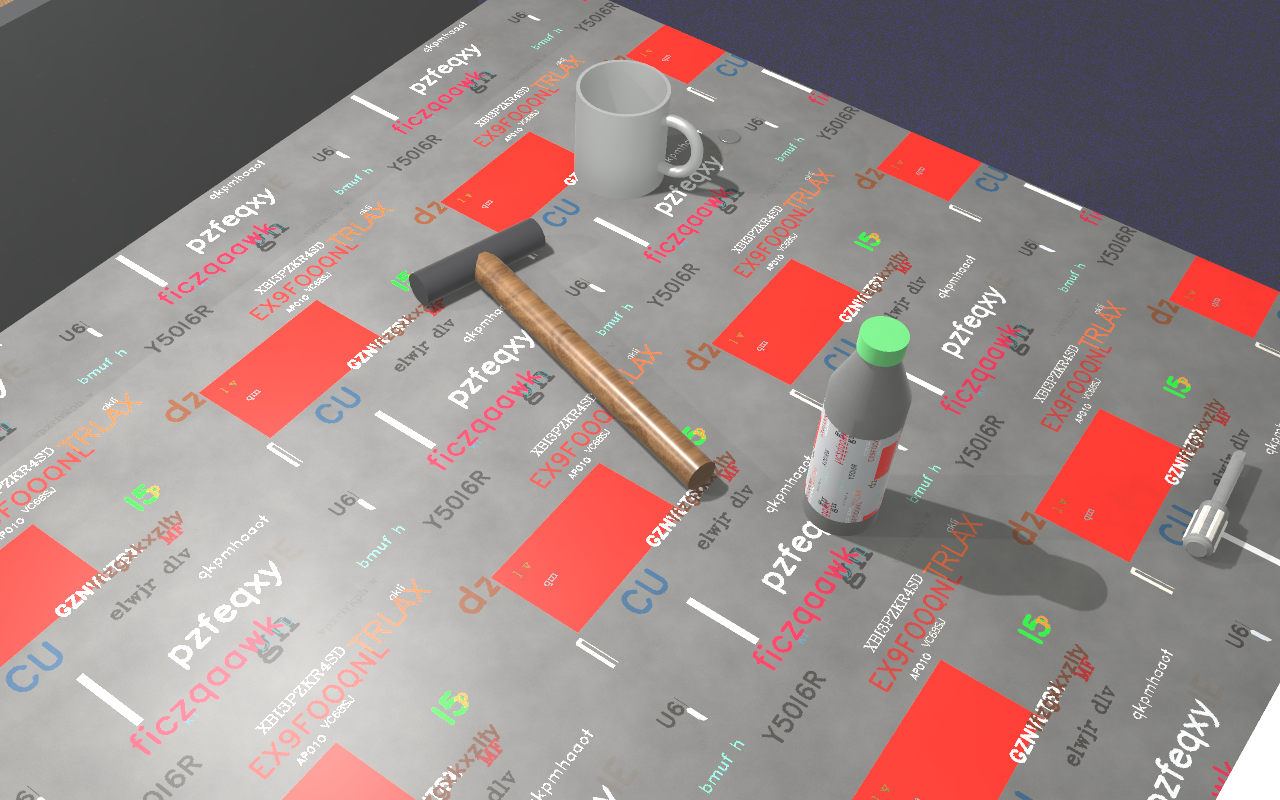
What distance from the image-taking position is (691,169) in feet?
3.747

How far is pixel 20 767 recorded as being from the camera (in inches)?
31.53

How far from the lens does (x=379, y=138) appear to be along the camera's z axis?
1.200 metres

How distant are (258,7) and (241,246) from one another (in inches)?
9.82

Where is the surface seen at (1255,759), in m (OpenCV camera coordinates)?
(0.226, 0.132, 0.512)

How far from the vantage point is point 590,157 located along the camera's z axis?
1142 millimetres

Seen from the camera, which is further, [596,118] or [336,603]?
[596,118]

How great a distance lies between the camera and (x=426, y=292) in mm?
1050

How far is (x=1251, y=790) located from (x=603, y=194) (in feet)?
2.513

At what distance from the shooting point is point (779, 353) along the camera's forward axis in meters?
1.054

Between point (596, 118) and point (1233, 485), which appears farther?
point (596, 118)

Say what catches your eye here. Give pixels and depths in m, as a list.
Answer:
- hammer (561, 341): 1.018 m
- bottle (859, 431): 0.863 m

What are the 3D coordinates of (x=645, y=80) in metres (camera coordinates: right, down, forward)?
(0.005, -0.265, 1.157)

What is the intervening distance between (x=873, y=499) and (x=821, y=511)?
3.6 centimetres

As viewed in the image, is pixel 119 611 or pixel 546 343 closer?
pixel 119 611

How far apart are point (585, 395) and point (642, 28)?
18.72 inches

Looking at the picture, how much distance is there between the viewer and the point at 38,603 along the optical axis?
0.874 m

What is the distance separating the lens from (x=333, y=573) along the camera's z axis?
90.1cm
